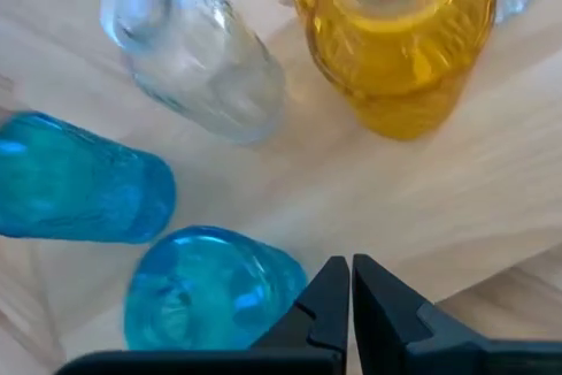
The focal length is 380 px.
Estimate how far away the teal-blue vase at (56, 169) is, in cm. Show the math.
Physical size ≈ 5.8 cm
Edges: (53, 238), (59, 121)
Apparent size = sqrt((59 - 53)^2 + (238 - 121)^2) = 117 px
Distance = focal length * physical size / apparent size = 380 * 5.8 / 117 = 18.8 cm
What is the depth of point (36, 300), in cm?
33.3
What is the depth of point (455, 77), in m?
0.141
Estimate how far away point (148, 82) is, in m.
0.171
